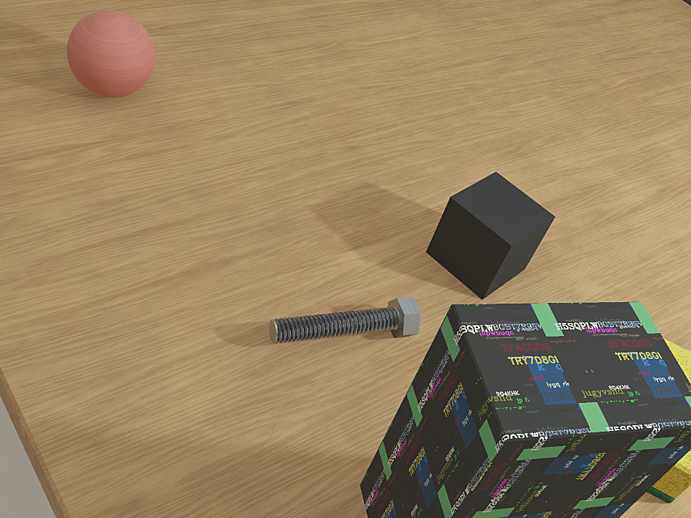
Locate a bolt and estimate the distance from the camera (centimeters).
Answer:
[350,322], 49.9 centimeters

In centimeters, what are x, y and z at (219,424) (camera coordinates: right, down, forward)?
(-7.2, 9.5, 44.5)

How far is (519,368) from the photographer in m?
0.312

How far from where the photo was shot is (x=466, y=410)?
1.035 feet

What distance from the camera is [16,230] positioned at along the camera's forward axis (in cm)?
50.9

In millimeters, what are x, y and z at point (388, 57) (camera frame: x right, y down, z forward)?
(43, -202, 777)

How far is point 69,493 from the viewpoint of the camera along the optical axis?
39.7cm

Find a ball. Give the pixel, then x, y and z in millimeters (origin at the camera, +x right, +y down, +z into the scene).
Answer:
[111, 54], at (-175, -153, 581)

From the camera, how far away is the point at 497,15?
902 millimetres

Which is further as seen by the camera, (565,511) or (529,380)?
(565,511)

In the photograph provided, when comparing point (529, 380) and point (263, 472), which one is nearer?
point (529, 380)

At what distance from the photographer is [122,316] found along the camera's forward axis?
482mm

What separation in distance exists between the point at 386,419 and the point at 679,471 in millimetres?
176

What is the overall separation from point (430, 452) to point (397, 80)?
47.9cm

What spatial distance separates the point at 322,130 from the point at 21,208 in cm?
25.6

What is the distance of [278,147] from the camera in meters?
0.635

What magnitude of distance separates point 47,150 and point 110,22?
10.7cm

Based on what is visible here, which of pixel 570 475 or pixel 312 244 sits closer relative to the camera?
pixel 570 475

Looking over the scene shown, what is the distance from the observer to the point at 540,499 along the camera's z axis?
33.5 centimetres
